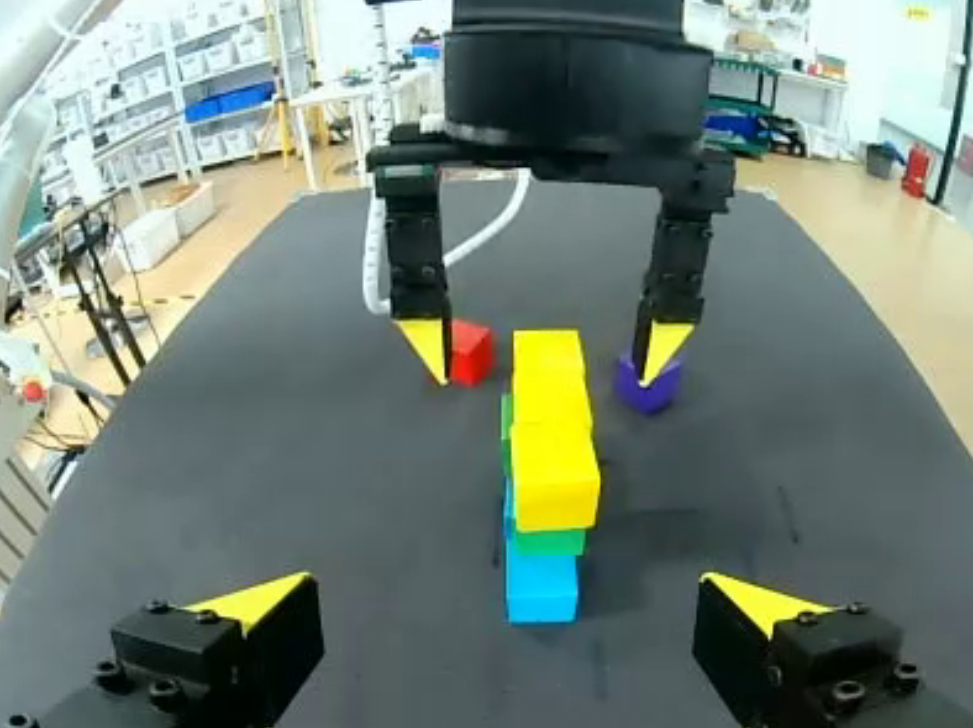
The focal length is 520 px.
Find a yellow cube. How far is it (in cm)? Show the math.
Pixel: (551, 455)
Endpoints: (555, 425), (555, 529)
Apparent size = 529 − 425 = 104 px
Real size ≈ 3.9 cm
Distance from the camera = focal length × real size ÷ apparent size = 520 × 3.9 ÷ 104 = 19.5 cm
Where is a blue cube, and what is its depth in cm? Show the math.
Pixel: (542, 583)
Endpoints: (507, 581), (576, 581)
Apparent size = 576 − 507 = 69 px
Real size ≈ 2.9 cm
Distance from the camera = focal length × real size ÷ apparent size = 520 × 2.9 ÷ 69 = 21.9 cm
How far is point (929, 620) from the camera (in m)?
0.203
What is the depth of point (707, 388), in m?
0.349
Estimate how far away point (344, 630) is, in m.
0.221
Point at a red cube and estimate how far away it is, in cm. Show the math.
Pixel: (470, 341)
Endpoints: (470, 386), (473, 324)
Apparent size = √((473 − 470)² + (386 − 324)²) = 62 px
Real size ≈ 4.1 cm
Distance from the camera = focal length × real size ÷ apparent size = 520 × 4.1 ÷ 62 = 34.4 cm
